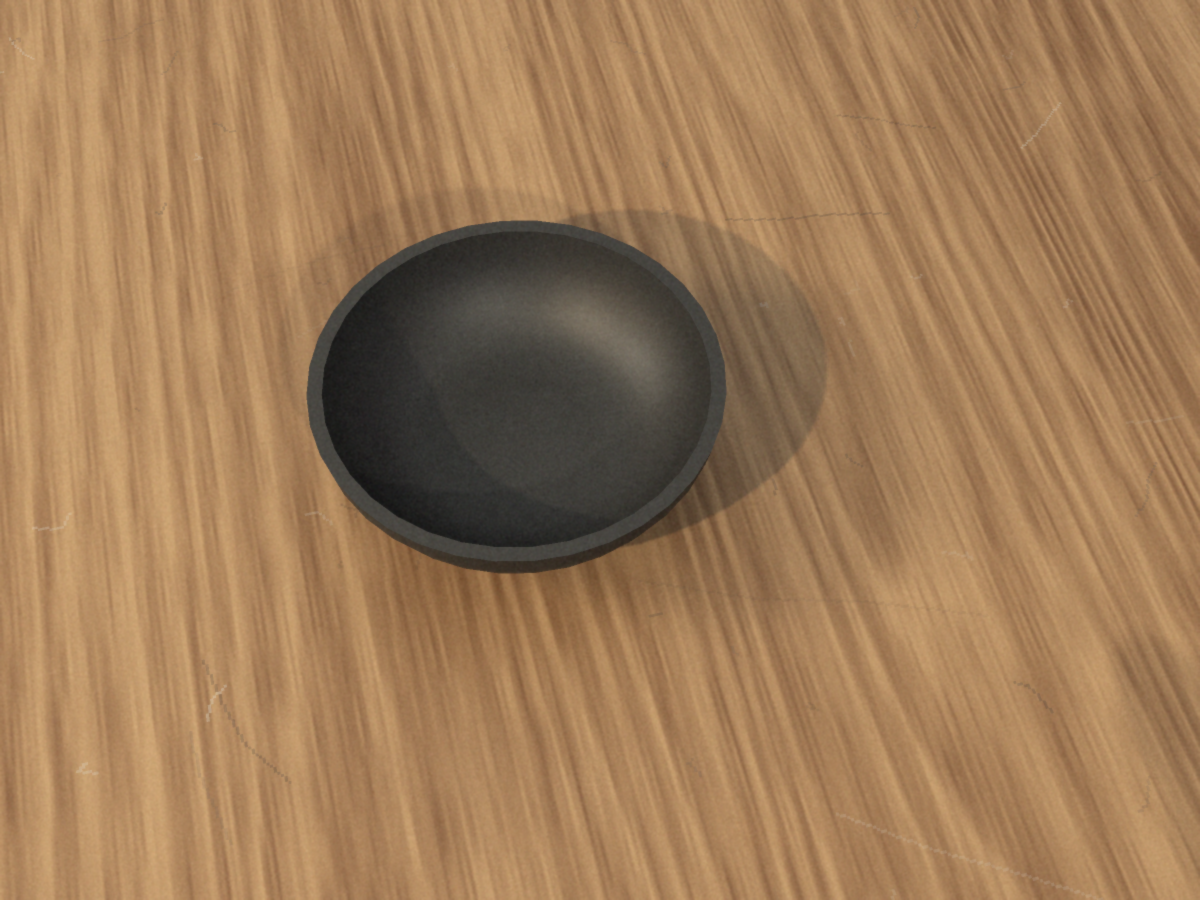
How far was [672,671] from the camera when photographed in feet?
1.10

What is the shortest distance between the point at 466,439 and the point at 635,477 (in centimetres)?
3.6

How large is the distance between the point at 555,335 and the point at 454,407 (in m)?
0.03

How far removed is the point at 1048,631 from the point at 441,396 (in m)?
0.13

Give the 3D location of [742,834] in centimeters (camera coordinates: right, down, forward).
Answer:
(2.6, 7.0, 31.6)

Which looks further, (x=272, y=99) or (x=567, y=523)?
(x=272, y=99)

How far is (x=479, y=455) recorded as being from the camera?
0.36 metres

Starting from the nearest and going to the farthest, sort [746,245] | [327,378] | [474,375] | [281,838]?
[281,838] < [327,378] < [474,375] < [746,245]

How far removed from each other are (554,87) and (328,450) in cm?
13.2

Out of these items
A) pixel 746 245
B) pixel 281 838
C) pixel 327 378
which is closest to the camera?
pixel 281 838

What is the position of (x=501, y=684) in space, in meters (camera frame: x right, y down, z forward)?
(-0.019, 0.045, 0.333)

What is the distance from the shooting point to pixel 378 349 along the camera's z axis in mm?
360

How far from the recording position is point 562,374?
0.37 m

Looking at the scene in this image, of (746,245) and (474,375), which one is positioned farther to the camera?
(746,245)

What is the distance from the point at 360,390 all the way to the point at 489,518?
0.04m

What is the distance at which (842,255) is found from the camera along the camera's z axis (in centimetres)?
39.2

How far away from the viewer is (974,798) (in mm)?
320

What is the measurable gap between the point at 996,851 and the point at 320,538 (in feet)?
0.47

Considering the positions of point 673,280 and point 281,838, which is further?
point 673,280

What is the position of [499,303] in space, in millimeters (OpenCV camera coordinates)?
(-22, -31, 371)

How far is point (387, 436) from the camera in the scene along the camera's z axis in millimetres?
356

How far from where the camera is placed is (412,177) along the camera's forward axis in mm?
405

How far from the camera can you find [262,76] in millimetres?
422
